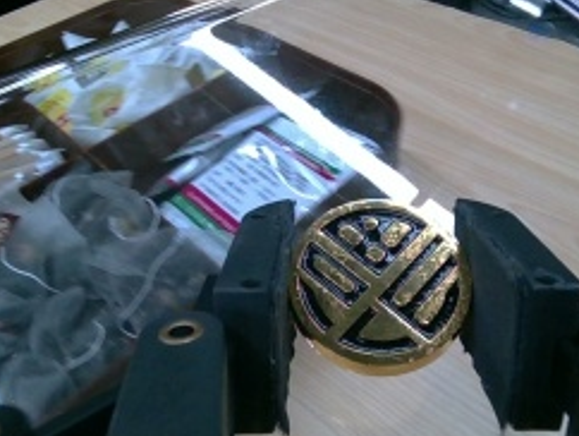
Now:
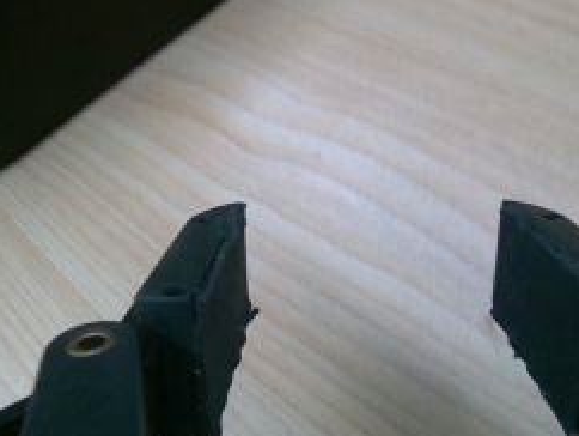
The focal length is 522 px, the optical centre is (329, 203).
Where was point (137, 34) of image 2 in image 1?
hidden
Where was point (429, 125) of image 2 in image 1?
out of view
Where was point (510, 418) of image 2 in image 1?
out of view
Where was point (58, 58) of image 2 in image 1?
hidden
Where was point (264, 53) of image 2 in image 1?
[330, 395]
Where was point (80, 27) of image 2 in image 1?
hidden
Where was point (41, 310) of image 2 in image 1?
out of view
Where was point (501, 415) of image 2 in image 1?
out of view
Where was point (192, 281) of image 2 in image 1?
on the gripper
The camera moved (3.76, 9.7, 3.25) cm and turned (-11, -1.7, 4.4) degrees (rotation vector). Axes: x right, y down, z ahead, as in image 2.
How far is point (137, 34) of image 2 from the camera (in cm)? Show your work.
In image 1: hidden, so can't triangulate
Depth ≈ 20.1 cm
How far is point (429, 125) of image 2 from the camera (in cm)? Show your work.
In image 1: out of view, so can't triangulate
Depth ≈ 17.6 cm
